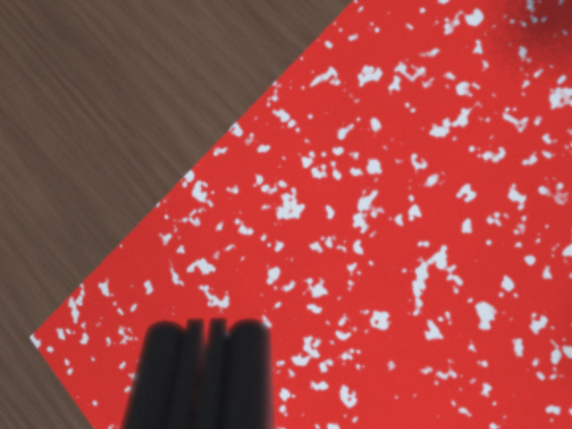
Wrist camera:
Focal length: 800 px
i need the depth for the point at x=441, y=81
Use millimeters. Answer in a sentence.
The point at x=441, y=81 lies at roughly 210mm from the camera.
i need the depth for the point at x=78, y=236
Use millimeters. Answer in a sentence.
The point at x=78, y=236 lies at roughly 249mm from the camera.
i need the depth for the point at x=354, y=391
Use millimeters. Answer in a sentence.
The point at x=354, y=391 lies at roughly 218mm from the camera.
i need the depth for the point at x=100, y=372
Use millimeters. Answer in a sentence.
The point at x=100, y=372 lies at roughly 246mm from the camera.
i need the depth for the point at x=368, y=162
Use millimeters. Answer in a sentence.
The point at x=368, y=162 lies at roughly 217mm from the camera.
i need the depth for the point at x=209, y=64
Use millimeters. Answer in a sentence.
The point at x=209, y=64 lies at roughly 234mm from the camera.
